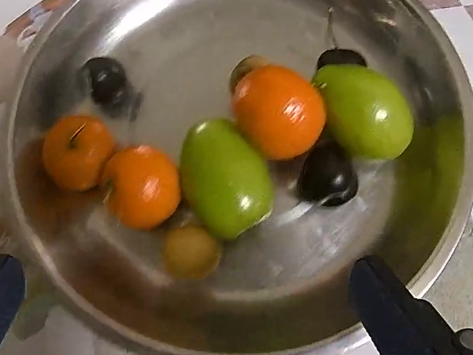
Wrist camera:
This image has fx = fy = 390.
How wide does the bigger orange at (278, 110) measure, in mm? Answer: 40 millimetres.
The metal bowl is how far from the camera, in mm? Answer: 229 millimetres.
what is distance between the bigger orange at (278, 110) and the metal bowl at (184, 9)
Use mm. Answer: 115 millimetres.
